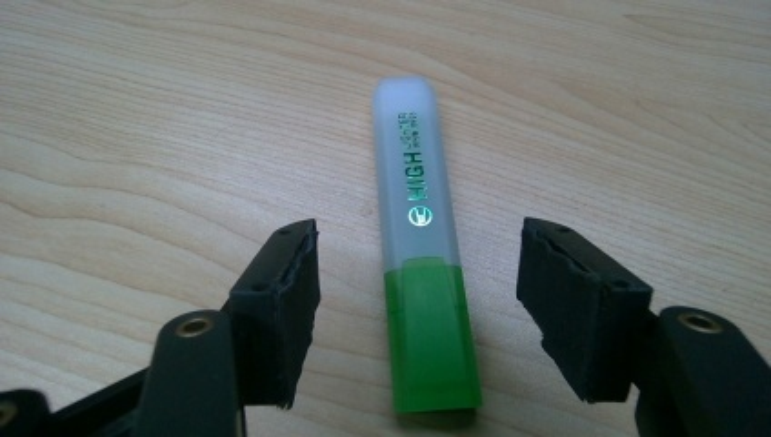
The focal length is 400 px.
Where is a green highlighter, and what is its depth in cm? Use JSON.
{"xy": [435, 376], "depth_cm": 10.6}
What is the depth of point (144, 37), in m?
0.192
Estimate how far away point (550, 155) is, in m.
0.151
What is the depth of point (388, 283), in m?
0.119
